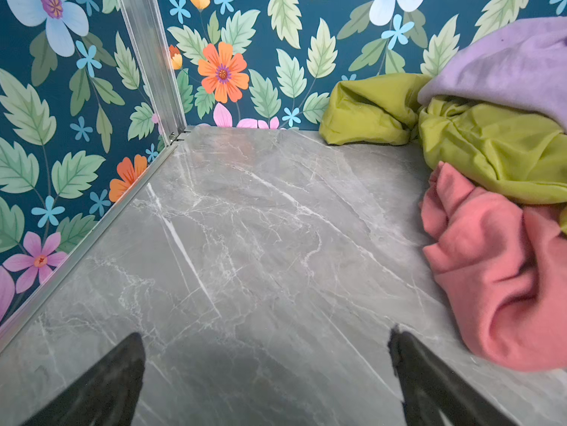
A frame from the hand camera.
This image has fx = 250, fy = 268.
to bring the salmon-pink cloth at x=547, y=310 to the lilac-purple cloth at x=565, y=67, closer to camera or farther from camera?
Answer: farther
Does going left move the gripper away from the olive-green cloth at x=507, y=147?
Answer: yes
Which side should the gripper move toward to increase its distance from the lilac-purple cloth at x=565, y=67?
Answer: left
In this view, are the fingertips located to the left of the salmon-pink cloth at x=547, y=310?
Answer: yes
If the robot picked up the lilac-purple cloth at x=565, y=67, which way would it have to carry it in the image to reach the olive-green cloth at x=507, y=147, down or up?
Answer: down
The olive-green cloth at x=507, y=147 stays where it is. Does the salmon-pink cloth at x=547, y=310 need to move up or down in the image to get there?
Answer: up
